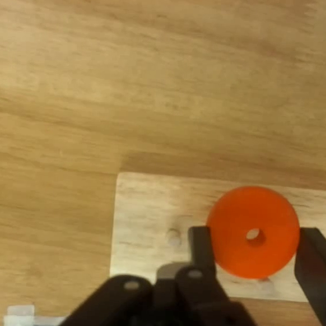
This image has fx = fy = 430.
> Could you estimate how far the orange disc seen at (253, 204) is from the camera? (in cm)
Estimated at 16.3 centimetres.
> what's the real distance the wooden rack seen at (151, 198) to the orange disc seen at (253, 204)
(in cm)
Roughly 4.7 centimetres in a straight line.
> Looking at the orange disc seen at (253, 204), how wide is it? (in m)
I'd say 0.036 metres.
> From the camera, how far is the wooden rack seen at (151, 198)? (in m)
It's about 0.187 metres away.
